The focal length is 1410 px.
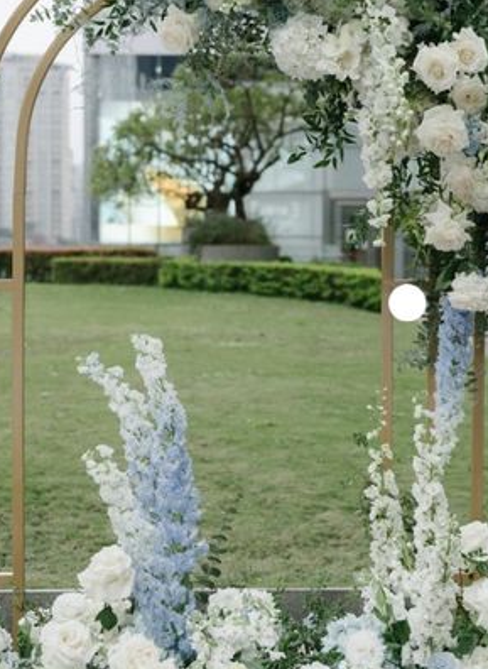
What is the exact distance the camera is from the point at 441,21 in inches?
106

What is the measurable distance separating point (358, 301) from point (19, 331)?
10.7 meters

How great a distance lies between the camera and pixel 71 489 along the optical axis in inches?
251

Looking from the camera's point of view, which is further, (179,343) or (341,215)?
(341,215)

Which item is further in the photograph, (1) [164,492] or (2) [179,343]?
(2) [179,343]

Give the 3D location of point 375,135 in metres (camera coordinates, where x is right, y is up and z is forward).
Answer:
(0.25, 0.38, 2.66)

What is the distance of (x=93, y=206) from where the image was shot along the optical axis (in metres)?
22.2

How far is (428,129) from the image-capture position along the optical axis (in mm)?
2626

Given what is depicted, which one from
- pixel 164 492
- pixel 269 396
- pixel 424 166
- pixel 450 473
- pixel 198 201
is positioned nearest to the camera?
pixel 164 492

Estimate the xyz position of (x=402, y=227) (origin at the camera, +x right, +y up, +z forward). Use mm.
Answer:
(313, 211, 2755)

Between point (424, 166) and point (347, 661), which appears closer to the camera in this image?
point (347, 661)

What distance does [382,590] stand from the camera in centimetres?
252

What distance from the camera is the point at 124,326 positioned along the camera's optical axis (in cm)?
1210

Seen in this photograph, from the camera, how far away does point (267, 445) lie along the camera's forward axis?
7342 millimetres

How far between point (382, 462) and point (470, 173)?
588mm

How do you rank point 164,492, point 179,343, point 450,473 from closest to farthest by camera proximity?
point 164,492, point 450,473, point 179,343

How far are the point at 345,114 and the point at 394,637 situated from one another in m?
1.03

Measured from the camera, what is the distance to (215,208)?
1934cm

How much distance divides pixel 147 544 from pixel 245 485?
4.12m

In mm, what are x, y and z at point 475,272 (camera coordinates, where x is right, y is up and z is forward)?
(452, 120, 2734)

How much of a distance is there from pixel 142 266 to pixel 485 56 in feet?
46.4

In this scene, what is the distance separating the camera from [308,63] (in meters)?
2.73

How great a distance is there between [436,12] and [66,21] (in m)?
0.86
